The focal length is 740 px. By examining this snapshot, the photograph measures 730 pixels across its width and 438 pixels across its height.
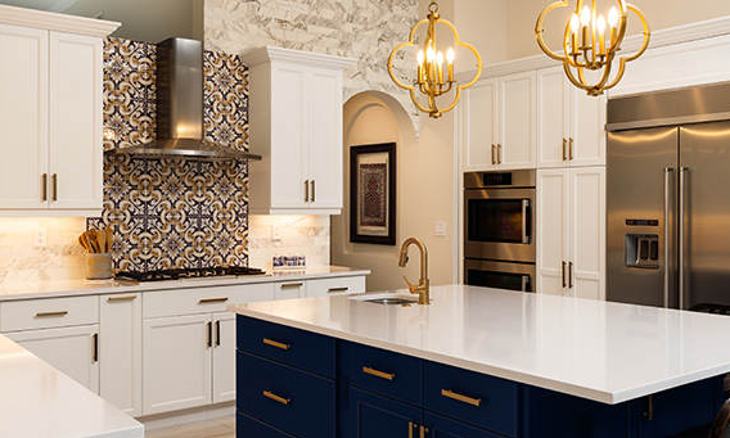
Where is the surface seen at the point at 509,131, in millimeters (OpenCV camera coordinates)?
(1100, -665, 5626)

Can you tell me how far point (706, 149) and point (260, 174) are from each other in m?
2.94

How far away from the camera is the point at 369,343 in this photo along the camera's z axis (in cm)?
258

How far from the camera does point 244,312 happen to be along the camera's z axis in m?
3.27

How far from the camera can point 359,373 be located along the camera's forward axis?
9.10 feet

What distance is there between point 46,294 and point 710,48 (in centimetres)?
413

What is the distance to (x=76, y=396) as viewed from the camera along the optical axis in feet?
5.90

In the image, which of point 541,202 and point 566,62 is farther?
point 541,202

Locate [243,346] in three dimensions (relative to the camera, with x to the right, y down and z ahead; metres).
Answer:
(-0.57, 0.60, 3.46)

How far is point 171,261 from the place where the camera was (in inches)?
202

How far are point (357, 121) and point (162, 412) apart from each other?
3711 mm

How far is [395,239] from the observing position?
6.80 metres

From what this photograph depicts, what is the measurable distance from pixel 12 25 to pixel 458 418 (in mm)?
3509

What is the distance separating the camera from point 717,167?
4.40 meters

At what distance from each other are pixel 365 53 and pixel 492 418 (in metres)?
4.38

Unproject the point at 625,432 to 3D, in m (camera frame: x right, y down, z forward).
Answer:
(0.89, 0.73, 2.51)

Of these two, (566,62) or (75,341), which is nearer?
(566,62)

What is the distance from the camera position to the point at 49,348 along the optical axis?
13.6 ft

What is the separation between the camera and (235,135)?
537 centimetres

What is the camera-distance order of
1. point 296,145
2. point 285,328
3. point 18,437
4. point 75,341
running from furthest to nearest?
1. point 296,145
2. point 75,341
3. point 285,328
4. point 18,437

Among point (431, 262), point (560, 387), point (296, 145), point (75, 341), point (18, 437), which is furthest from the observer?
point (431, 262)

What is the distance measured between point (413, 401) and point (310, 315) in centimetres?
72

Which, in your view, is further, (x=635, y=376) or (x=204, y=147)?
(x=204, y=147)
